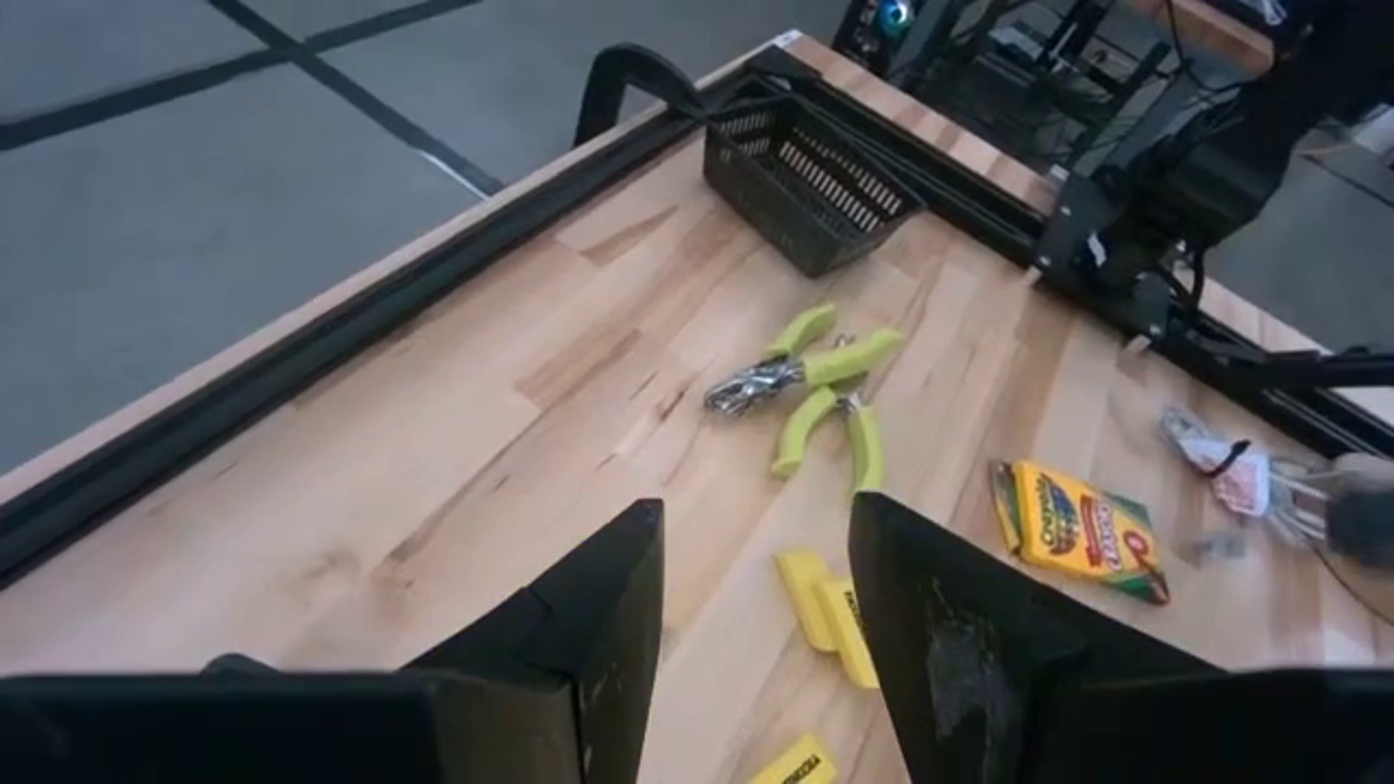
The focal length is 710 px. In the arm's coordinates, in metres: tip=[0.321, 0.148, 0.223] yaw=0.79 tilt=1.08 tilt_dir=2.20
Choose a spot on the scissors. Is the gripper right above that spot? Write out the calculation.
Scissors: pixel (811, 382)
Spot straight below the gripper: below the picture
Gap right in the picture ≈ 0.118 m
Gap up in the picture ≈ 0.235 m
Picture right, in the arm's axes = (cos(yaw), sin(yaw)) = (cos(0.79), sin(0.79)) = (0.704, 0.710)
Picture up, in the arm's axes = (-sin(yaw), cos(yaw)) = (-0.710, 0.704)
Move = gap right · picture right + gap up · picture up = 0.118 · (0.704, 0.710) + 0.235 · (-0.710, 0.704) = (-0.084, 0.249) m
New position = tip + move = (0.321, 0.148) + (-0.084, 0.249) = (0.237, 0.397) m
Length of the move = √((-0.084)² + 0.249²) = 0.263 m
Lined up (within 0.02 m)? 0.263 ≥ 0.02, so no
